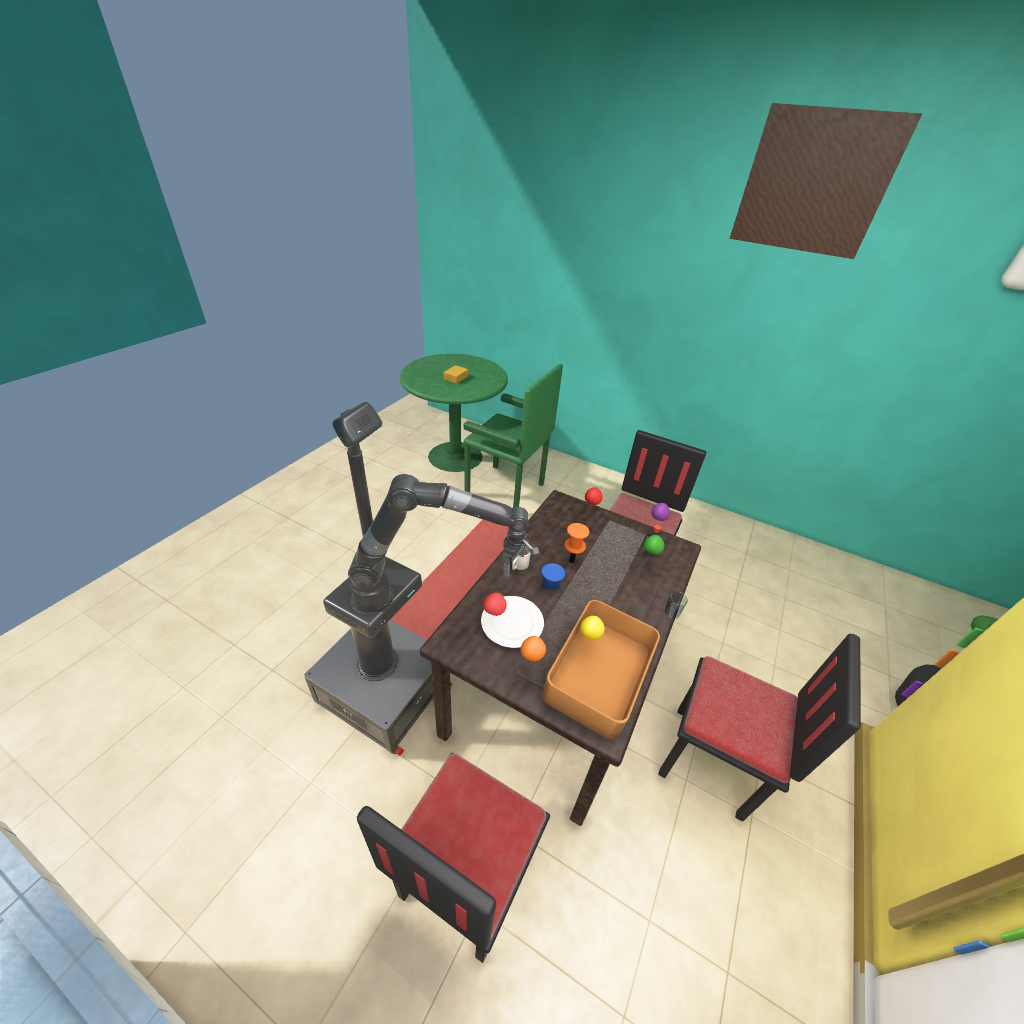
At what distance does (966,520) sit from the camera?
10.280 feet

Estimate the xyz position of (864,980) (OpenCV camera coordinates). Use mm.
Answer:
(1272, 1691, 1751)

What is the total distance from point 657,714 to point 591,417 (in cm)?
240.5

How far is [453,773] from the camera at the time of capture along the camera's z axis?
5.937 ft

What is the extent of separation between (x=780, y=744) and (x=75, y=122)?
7.332m

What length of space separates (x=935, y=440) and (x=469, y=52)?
149.18 inches

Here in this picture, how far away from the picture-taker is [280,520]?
3504 millimetres

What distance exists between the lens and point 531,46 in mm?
2900

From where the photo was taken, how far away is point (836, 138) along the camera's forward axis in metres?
2.486

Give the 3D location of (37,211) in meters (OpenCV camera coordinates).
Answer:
(-4.401, -2.787, 4.500)

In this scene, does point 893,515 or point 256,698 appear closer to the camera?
point 256,698

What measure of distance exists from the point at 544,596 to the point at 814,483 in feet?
8.180

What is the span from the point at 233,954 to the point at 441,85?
473.9cm

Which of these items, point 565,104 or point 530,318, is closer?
point 565,104

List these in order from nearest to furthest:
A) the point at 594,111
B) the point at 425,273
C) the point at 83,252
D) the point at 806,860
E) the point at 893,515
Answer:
the point at 806,860
the point at 594,111
the point at 893,515
the point at 425,273
the point at 83,252

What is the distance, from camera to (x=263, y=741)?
2.326 meters

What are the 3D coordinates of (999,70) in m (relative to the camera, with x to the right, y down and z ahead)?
(2.139, -1.937, 2.129)

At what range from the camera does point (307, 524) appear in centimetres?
349.0

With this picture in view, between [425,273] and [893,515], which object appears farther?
[425,273]

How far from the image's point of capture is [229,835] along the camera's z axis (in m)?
2.029

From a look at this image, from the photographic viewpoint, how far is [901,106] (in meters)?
2.322

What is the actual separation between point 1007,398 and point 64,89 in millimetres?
7684

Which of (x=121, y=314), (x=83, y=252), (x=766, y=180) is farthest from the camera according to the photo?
(x=121, y=314)
